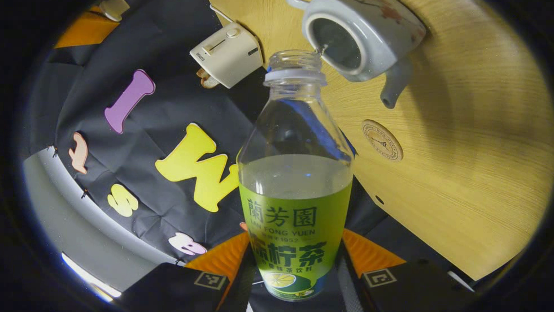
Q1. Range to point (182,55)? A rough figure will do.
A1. approx. 528 millimeters

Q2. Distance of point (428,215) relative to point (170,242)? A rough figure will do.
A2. approx. 1141 millimeters

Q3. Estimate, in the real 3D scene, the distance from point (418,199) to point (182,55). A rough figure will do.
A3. approx. 933 millimeters

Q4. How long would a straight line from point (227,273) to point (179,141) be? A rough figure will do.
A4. approx. 662 millimeters

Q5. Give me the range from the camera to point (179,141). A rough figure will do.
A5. approx. 621 millimeters

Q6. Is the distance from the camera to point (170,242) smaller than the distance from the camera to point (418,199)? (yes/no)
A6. no

